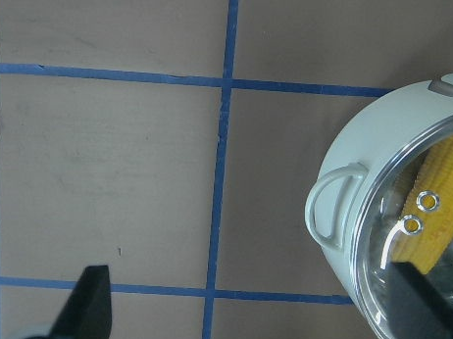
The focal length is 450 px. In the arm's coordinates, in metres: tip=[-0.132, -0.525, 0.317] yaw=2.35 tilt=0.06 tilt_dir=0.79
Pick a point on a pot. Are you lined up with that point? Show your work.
Pot: pixel (377, 158)
Where the gripper would land: (221, 115)
Gap right in the picture ≈ 0.120 m
Gap up in the picture ≈ -0.015 m
Picture right, in the arm's axes = (cos(yaw), sin(yaw)) = (cos(2.35), sin(2.35)) = (-0.703, 0.711)
Picture up, in the arm's axes = (-sin(yaw), cos(yaw)) = (-0.711, -0.703)
Move = gap right · picture right + gap up · picture up = 0.120 · (-0.703, 0.711) + (-0.015) · (-0.711, -0.703) = (-0.074, 0.096) m
Goal = tip + move = (-0.132, -0.525) + (-0.074, 0.096) = (-0.206, -0.429) m
Distance to move = √((-0.074)² + 0.096²) = 0.121 m
Lined up (within 0.02 m)? 0.121 ≥ 0.02, so no
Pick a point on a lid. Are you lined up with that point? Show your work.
Lid: pixel (440, 212)
Where the gripper would land: (221, 115)
Gap right in the picture ≈ 0.189 m
Gap up in the picture ≈ -0.073 m
Picture right, in the arm's axes = (cos(yaw), sin(yaw)) = (cos(2.35), sin(2.35)) = (-0.703, 0.711)
Picture up, in the arm's axes = (-sin(yaw), cos(yaw)) = (-0.711, -0.703)
Move = gap right · picture right + gap up · picture up = 0.189 · (-0.703, 0.711) + (-0.073) · (-0.711, -0.703) = (-0.081, 0.186) m
Goal = tip + move = (-0.132, -0.525) + (-0.081, 0.186) = (-0.213, -0.339) m
Distance to move = √((-0.081)² + 0.186²) = 0.203 m
Lined up (within 0.02 m)? 0.203 ≥ 0.02, so no
